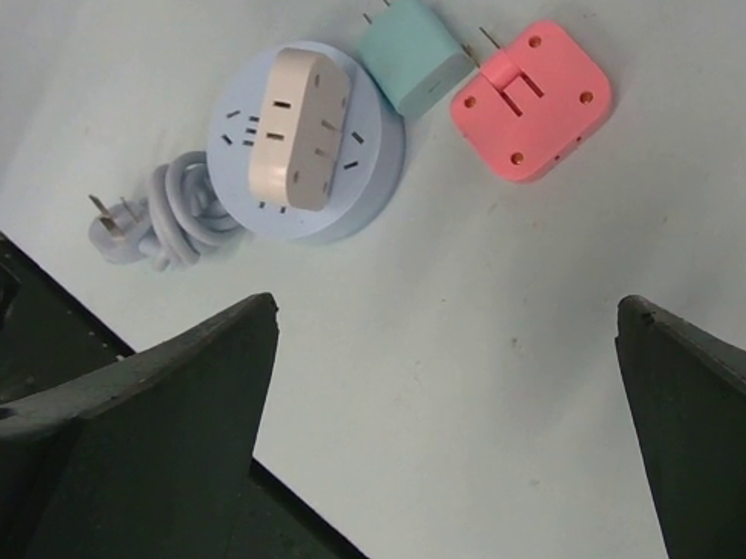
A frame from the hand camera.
Input: which direction does the pink adapter at pixel (x=540, y=95) need to be dragged to reach the white adapter at pixel (x=309, y=89), right or left?
A: left B: right
Output: A
Input: Toward the light teal plug at pixel (x=410, y=54): must the pink adapter at pixel (x=540, y=95) shift left or right in the frame?
A: left B: right
Output: A
Input: Will the fingertips go beyond the light teal plug at pixel (x=410, y=54) if the gripper is pushed forward 10 centimeters?
A: No B: Yes
Output: A
